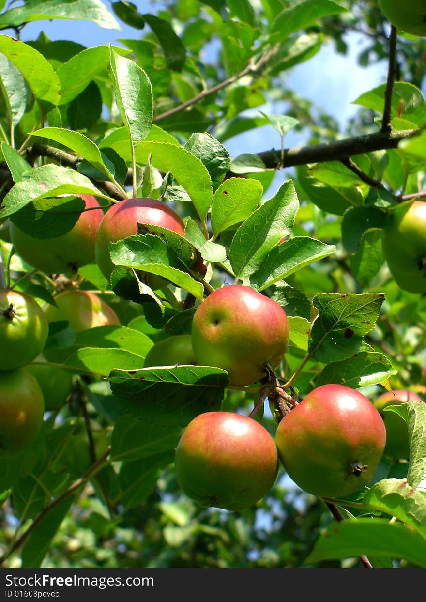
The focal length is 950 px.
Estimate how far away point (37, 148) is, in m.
0.707
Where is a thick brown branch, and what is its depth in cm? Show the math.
Position in the image: (336, 148)
Endpoints: (264, 162), (418, 133)
Size in pixels = √((418 − 264)² + (162 − 133)²) = 157 px
Actual size ≈ 12.9 cm
Distance = focal length × actual size / size in pixels = 950 × 12.9 / 157 = 78.1 cm
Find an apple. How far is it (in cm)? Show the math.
Position in the image: (331, 441)
Endpoints: (309, 492), (354, 389)
Size in pixels = √((354 − 309)² + (492 − 389)²) = 112 px
Actual size ≈ 6.1 cm
Distance = focal length × actual size / size in pixels = 950 × 6.1 / 112 = 51.7 cm
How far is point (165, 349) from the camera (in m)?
0.612
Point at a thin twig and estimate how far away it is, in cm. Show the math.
Position in the image: (217, 88)
Endpoints: (153, 122), (272, 54)
Size in pixels = √((272 − 153)² + (122 − 54)²) = 137 px
Actual size ≈ 14.9 cm
Distance = focal length × actual size / size in pixels = 950 × 14.9 / 137 = 103.3 cm
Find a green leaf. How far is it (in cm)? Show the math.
Position in the image: (169, 393)
Endpoints: (114, 393), (223, 391)
Size in pixels = √((223 − 114)² + (393 − 391)²) = 109 px
Actual size ≈ 6.4 cm
Distance = focal length × actual size / size in pixels = 950 × 6.4 / 109 = 55.8 cm
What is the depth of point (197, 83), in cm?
116.6
